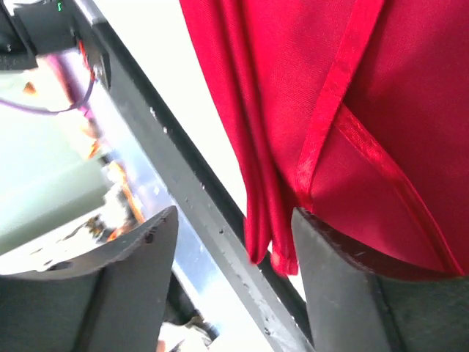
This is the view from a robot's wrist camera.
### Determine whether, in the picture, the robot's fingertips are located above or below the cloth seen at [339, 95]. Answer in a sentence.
The robot's fingertips appear below the cloth seen at [339, 95] in the picture.

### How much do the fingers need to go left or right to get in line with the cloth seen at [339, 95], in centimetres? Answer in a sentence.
To be in line with the cloth seen at [339, 95], the fingertips should slide 4.1 centimetres right.

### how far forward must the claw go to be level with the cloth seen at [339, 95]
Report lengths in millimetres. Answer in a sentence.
The remaining forward travel before the fingers are even with the cloth seen at [339, 95] is 15 millimetres.

